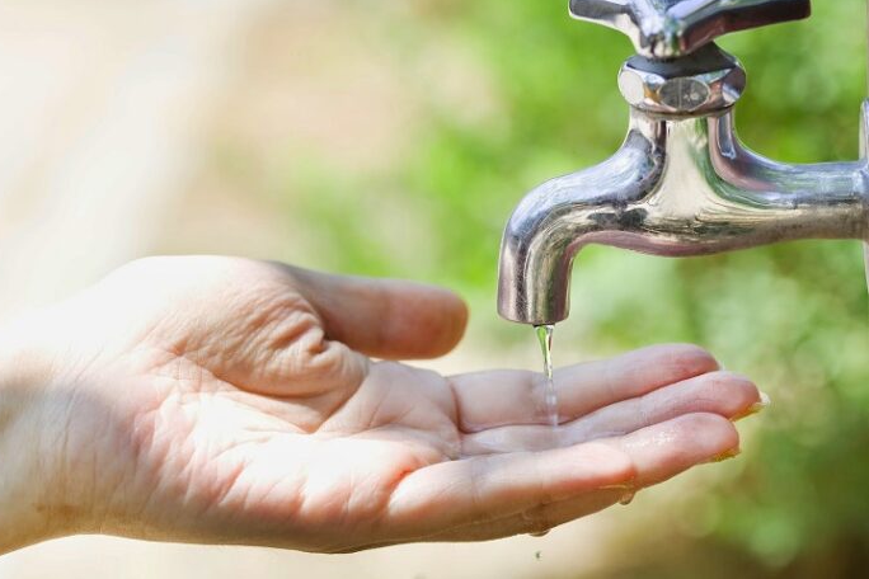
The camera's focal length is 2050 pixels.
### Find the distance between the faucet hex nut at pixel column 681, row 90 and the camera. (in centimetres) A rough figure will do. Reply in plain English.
The estimated depth of the faucet hex nut at pixel column 681, row 90 from the camera is 47 centimetres.

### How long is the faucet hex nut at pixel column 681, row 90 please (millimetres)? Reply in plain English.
The physical length of the faucet hex nut at pixel column 681, row 90 comes to roughly 28 millimetres.

